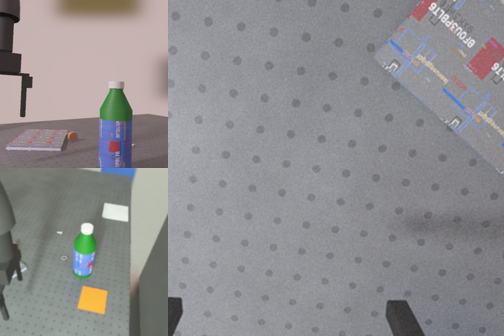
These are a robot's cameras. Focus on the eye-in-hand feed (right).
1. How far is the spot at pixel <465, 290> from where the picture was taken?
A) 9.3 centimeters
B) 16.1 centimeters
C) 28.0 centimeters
C
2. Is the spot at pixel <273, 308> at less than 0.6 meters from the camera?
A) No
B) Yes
B
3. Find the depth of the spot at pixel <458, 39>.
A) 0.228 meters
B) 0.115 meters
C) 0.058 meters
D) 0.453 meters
A
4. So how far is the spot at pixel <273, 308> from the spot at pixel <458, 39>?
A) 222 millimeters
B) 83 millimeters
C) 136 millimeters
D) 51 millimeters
A
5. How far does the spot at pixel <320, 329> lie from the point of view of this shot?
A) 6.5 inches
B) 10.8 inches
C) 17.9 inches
B
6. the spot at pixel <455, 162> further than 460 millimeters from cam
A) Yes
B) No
B
